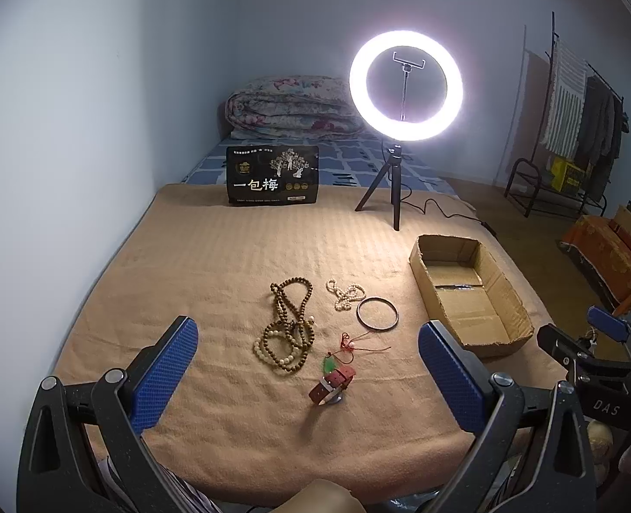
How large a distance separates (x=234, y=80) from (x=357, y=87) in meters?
1.214

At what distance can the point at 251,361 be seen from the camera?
0.345 metres

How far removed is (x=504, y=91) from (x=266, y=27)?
1.843 meters

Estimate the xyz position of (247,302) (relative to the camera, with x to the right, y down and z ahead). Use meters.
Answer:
(-0.111, 0.076, 0.425)

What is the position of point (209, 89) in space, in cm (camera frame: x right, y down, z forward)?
(-46.3, -73.1, 94.2)

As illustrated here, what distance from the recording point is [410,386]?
1.066ft

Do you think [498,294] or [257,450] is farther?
[498,294]

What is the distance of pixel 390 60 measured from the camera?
1.454 ft

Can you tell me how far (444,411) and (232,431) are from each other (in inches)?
10.89

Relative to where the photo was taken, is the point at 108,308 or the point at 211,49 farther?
the point at 211,49

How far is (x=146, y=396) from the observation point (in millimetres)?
64

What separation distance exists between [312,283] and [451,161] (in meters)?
1.939

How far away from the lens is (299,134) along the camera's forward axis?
1.236 m

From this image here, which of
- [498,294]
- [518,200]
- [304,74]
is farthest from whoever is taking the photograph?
[518,200]

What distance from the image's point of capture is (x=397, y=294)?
460 mm

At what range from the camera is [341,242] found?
1.888 feet

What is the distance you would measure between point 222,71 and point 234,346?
1318 millimetres

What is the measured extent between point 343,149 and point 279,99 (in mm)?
394

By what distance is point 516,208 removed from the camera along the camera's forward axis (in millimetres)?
1621

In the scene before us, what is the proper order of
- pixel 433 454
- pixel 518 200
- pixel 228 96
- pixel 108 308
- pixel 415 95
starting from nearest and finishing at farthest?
pixel 433 454, pixel 108 308, pixel 415 95, pixel 228 96, pixel 518 200

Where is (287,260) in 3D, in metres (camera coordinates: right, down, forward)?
(-0.053, 0.007, 0.516)

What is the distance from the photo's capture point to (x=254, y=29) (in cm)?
118.2
